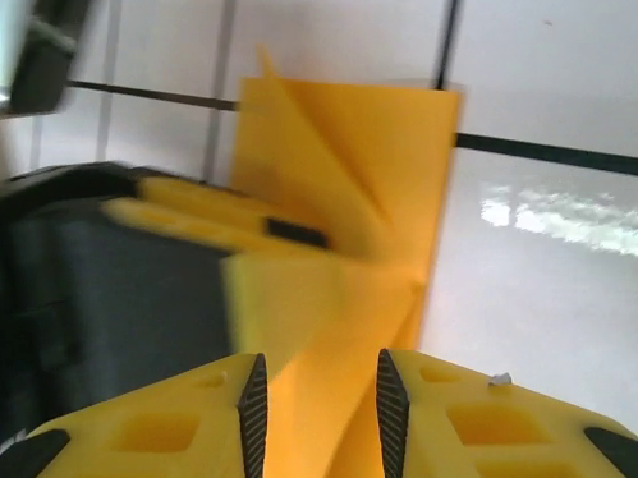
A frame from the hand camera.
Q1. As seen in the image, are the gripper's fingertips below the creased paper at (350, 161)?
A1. Yes.

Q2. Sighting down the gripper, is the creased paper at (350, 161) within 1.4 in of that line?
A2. yes

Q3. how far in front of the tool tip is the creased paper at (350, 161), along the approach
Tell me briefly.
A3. Roughly 3.1 in.

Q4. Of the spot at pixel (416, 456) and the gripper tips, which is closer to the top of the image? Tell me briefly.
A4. The gripper tips are closer to the top edge than the spot at pixel (416, 456).

